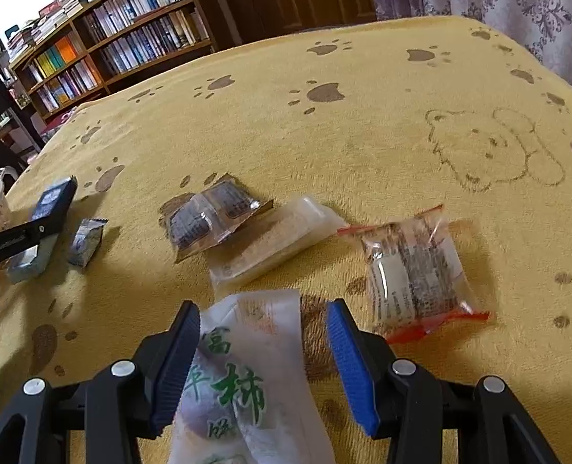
Along the camera's viewing axis, the surface at (197, 165) is 26.5cm out.
In camera coordinates, the surface at (381, 58) has a depth of 32.0cm.
From the viewpoint of this photo, the surface at (293, 158) is 23.6cm away.
The distance between the lens and the surface at (46, 117) is 182.7cm.
Of the surface at (533, 193) and the surface at (18, 75), the one in front from the camera's view is the surface at (533, 193).
Measured from the camera, the surface at (174, 101) is 38.9cm away.
